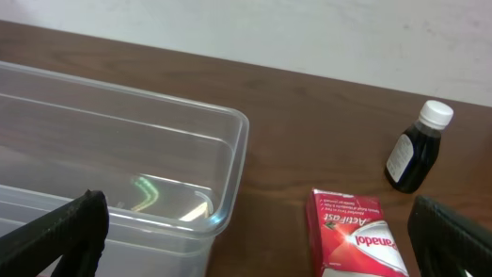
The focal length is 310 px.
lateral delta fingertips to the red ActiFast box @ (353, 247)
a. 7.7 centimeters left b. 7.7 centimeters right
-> b. 7.7 centimeters right
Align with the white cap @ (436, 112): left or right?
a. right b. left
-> a. right
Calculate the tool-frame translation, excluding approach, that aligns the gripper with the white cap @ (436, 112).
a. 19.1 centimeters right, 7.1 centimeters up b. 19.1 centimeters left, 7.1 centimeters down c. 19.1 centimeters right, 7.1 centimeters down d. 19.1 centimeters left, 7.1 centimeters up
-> c. 19.1 centimeters right, 7.1 centimeters down
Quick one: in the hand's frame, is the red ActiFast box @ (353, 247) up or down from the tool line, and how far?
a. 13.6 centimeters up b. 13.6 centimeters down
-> b. 13.6 centimeters down
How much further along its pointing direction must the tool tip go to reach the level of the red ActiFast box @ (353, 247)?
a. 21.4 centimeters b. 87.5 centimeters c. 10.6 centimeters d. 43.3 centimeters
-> c. 10.6 centimeters
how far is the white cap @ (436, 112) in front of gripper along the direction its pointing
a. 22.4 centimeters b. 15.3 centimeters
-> a. 22.4 centimeters
